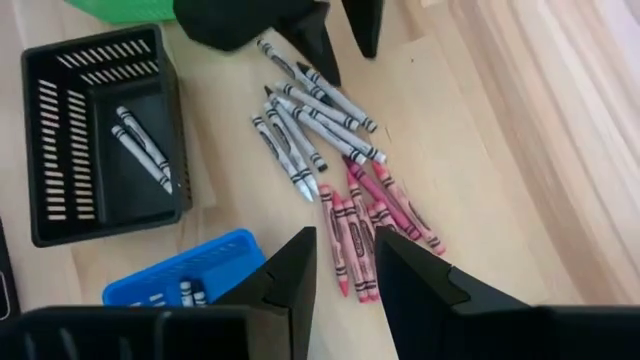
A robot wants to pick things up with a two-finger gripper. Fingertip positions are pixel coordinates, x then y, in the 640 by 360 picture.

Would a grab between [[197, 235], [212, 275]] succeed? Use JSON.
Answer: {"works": true}

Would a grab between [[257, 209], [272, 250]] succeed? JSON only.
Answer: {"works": false, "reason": "off_balance"}

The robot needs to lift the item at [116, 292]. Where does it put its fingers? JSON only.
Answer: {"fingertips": [[188, 239], [203, 279]]}

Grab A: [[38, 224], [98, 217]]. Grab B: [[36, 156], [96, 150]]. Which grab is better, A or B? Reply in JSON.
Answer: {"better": "B", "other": "off_balance"}

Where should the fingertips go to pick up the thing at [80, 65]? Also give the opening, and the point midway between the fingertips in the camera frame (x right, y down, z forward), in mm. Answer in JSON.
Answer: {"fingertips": [[162, 149], [203, 137]], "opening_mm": 36, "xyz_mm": [-111, -33, 266]}

